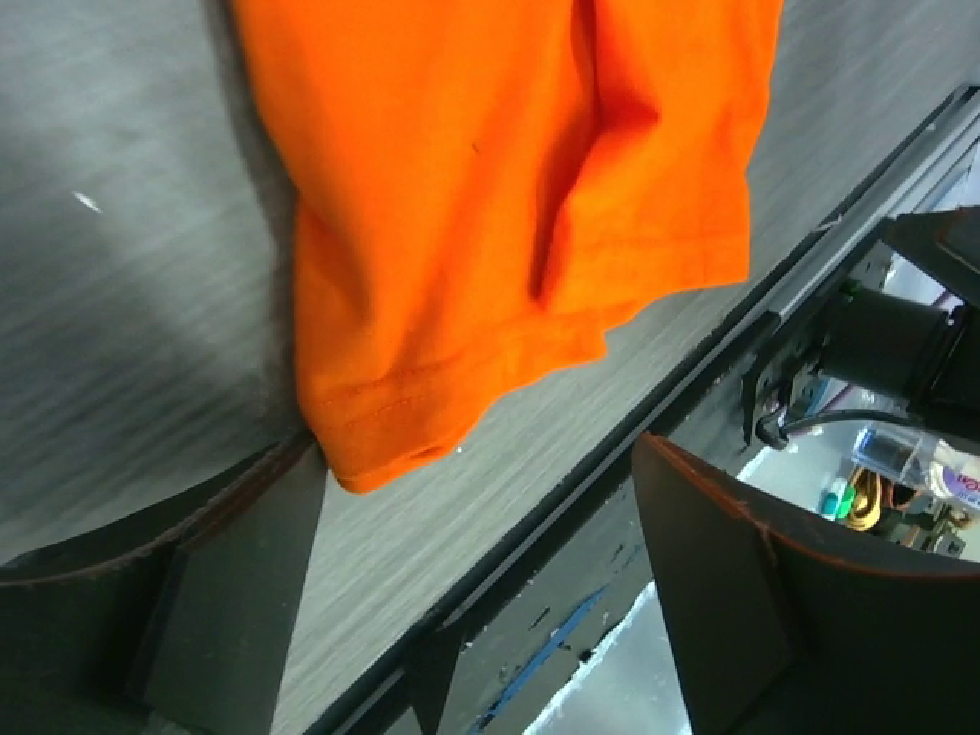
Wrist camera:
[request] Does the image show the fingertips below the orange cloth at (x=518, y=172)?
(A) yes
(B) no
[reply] A
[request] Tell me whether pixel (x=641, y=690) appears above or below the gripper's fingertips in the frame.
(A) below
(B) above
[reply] A
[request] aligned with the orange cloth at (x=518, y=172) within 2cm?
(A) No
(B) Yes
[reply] A
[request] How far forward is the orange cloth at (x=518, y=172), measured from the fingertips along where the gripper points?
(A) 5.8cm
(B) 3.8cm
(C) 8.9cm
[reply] A
